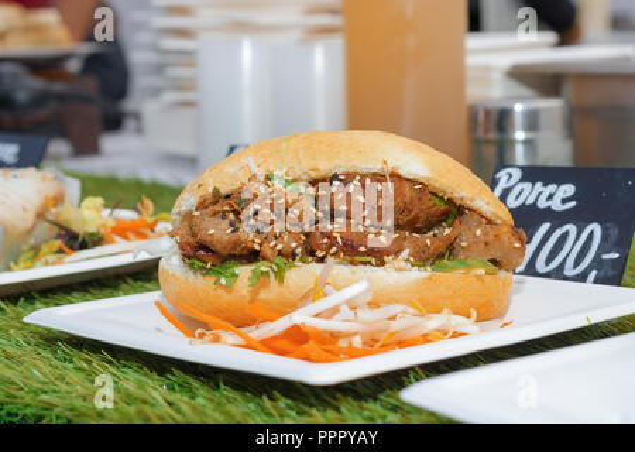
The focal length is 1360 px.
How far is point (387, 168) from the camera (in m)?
0.577
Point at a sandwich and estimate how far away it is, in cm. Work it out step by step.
Position in the image: (337, 233)
Endpoints: (171, 236), (521, 230)
Apparent span = sqrt((521 - 171)^2 + (236 - 230)^2) = 350 px
Real span ≈ 15.0 cm
Distance from the camera = focal length * real span / apparent span = 1360 * 15.0 / 350 = 58.3 cm
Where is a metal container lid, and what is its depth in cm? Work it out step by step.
Position in the image: (519, 119)
Endpoints: (472, 120), (567, 116)
Apparent span = sqrt((567 - 472)^2 + (120 - 116)^2) = 95 px
Real span ≈ 6.3 cm
Distance from the camera = focal length * real span / apparent span = 1360 * 6.3 / 95 = 90.2 cm
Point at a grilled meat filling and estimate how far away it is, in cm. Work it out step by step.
Position in the image: (405, 239)
Endpoints: (174, 230), (524, 233)
Apparent span = sqrt((524 - 174)^2 + (233 - 230)^2) = 350 px
Real span ≈ 15.0 cm
Distance from the camera = focal length * real span / apparent span = 1360 * 15.0 / 350 = 58.3 cm
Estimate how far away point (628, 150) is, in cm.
109.0
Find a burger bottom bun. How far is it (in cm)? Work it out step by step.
Position in the image: (339, 277)
Endpoints: (161, 288), (508, 291)
Apparent span = sqrt((508 - 161)^2 + (291 - 288)^2) = 347 px
Real span ≈ 14.7 cm
Distance from the camera = focal length * real span / apparent span = 1360 * 14.7 / 347 = 57.6 cm
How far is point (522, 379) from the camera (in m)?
0.475
